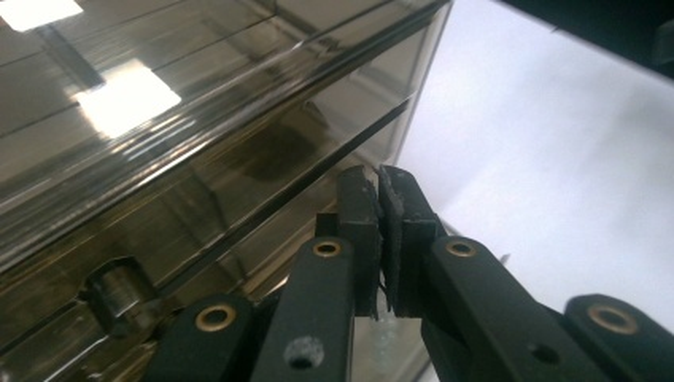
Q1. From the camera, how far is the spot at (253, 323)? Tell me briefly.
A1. Along the camera's viewing axis, the spot at (253, 323) is 0.060 m out.

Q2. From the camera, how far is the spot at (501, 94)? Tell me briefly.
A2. Along the camera's viewing axis, the spot at (501, 94) is 0.239 m out.

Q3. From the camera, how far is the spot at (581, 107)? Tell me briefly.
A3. Along the camera's viewing axis, the spot at (581, 107) is 0.238 m out.

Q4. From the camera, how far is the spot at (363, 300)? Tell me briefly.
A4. Along the camera's viewing axis, the spot at (363, 300) is 0.082 m out.

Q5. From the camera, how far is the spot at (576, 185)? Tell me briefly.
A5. Along the camera's viewing axis, the spot at (576, 185) is 0.197 m out.

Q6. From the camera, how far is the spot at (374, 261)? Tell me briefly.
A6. Along the camera's viewing axis, the spot at (374, 261) is 0.081 m out.

